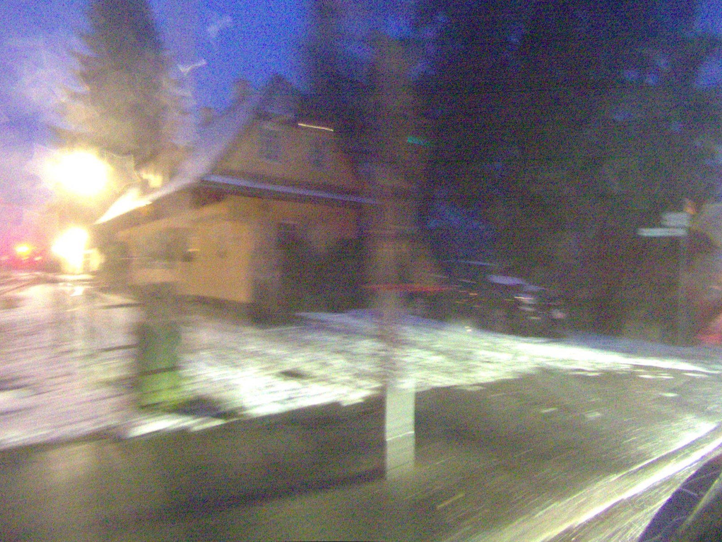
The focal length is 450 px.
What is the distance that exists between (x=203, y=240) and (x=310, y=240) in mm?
6412

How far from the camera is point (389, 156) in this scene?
11.1 ft

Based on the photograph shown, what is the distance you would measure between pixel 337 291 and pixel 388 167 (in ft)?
32.6

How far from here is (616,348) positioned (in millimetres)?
9317

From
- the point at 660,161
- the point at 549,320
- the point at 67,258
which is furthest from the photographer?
the point at 660,161

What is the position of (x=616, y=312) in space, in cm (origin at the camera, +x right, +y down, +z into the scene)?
(627, 98, 1147)

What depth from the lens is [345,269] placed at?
44.2ft

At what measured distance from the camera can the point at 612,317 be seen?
1165 centimetres

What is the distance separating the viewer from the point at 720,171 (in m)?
15.0

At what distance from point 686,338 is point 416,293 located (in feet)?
20.1

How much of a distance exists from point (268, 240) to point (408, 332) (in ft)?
21.7

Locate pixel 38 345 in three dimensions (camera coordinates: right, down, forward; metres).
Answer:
(-5.88, 1.31, 7.80)

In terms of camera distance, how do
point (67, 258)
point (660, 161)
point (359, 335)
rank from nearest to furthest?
point (67, 258)
point (359, 335)
point (660, 161)

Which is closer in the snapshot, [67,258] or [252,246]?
[67,258]

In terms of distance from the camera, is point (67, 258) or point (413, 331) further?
point (413, 331)

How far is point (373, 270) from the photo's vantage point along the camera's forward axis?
46.5 feet

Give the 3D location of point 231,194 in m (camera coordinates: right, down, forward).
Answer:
(-4.02, -2.27, 13.61)

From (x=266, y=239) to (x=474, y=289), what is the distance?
22.5 feet

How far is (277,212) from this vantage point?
48.0 feet

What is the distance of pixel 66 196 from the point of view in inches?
1451

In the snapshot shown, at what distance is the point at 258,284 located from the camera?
1368 cm

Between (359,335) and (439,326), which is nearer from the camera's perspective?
(359,335)

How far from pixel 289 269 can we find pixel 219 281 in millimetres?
4568
